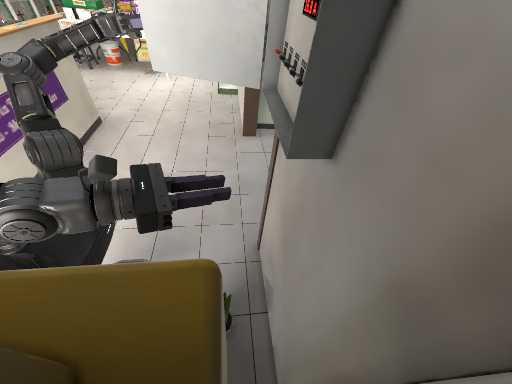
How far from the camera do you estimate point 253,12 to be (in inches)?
24.88

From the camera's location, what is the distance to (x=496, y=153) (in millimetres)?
199

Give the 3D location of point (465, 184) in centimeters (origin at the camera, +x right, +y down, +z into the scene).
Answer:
(21.8, -0.8, 22.5)

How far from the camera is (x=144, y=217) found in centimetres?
29.8

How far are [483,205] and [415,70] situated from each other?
18.6cm

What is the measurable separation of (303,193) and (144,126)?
275.7 centimetres

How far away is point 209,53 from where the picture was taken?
734mm

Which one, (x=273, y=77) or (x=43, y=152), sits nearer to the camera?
(x=43, y=152)

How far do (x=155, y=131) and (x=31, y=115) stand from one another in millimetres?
2268

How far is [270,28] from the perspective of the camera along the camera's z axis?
2.141 feet

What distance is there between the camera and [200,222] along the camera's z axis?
5.901ft

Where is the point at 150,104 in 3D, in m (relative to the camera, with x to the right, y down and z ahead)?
(-1.579, -1.310, 3.227)

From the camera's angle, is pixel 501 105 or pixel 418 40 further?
pixel 418 40

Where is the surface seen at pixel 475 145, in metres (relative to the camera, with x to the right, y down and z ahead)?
(0.219, -0.046, 0.215)

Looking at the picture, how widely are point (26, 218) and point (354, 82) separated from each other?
51.3cm

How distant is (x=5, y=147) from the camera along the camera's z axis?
1541mm

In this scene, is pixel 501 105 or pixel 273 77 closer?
pixel 501 105

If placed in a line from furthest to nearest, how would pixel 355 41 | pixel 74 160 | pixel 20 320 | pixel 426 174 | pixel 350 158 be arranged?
1. pixel 74 160
2. pixel 350 158
3. pixel 355 41
4. pixel 426 174
5. pixel 20 320

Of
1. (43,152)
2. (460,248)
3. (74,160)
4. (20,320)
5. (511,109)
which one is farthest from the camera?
(74,160)

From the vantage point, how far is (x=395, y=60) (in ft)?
1.025

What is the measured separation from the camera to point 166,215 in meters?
0.327

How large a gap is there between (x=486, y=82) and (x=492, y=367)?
271 mm

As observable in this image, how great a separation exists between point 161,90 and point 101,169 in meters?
4.018
